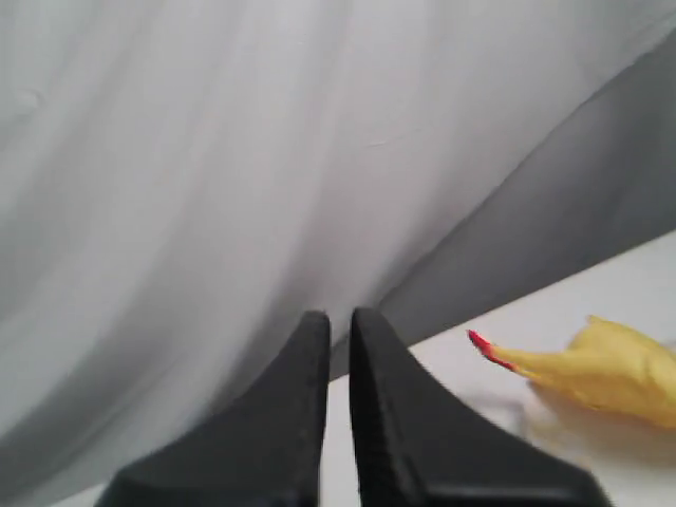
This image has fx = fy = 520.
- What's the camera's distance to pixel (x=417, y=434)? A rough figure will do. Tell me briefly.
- 7 centimetres or so.
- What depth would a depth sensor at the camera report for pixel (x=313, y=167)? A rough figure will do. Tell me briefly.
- About 79 centimetres from the camera.
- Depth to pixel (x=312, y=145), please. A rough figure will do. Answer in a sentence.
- It's 78 centimetres away.
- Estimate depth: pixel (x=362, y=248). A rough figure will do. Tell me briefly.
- Estimated at 85 centimetres.
